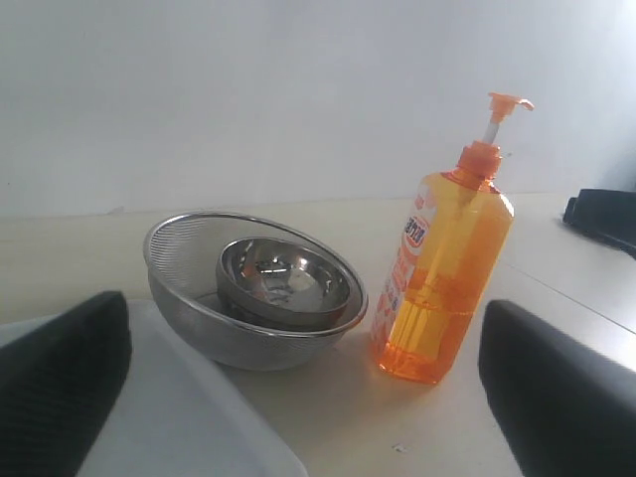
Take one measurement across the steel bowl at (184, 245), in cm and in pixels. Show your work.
Actual size: about 18.3 cm
Edge pixels: (146, 263), (356, 323)
Apparent size = sqrt((356 - 146)^2 + (323 - 263)^2) = 218 px
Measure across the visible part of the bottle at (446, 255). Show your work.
Actual size: about 28.3 cm
Edge pixels: (403, 378), (504, 94)
Apparent size = sqrt((504 - 403)^2 + (378 - 94)^2) = 301 px
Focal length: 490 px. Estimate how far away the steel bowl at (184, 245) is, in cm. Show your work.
Depth = focal length * actual size / apparent size = 490 * 18.3 / 218 = 41.1 cm
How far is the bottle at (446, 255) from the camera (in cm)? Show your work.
Depth = focal length * actual size / apparent size = 490 * 28.3 / 301 = 46.1 cm
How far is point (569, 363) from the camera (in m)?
0.087
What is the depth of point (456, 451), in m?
0.410
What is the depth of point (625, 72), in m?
1.598
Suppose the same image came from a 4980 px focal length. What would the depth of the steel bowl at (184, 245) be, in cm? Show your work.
Depth = focal length * actual size / apparent size = 4980 * 18.3 / 218 = 418.0 cm
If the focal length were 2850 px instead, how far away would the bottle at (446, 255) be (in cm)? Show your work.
Depth = focal length * actual size / apparent size = 2850 * 28.3 / 301 = 268.0 cm
